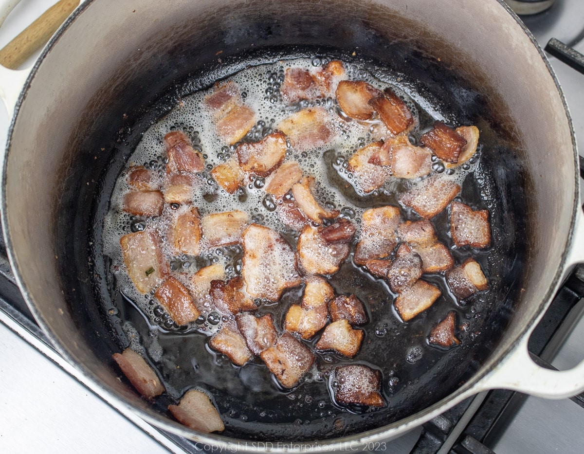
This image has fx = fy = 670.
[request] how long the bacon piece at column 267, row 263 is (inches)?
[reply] 1.6
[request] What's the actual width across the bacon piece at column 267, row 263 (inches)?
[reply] 1.1
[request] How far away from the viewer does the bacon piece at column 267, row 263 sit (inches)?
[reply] 13.4
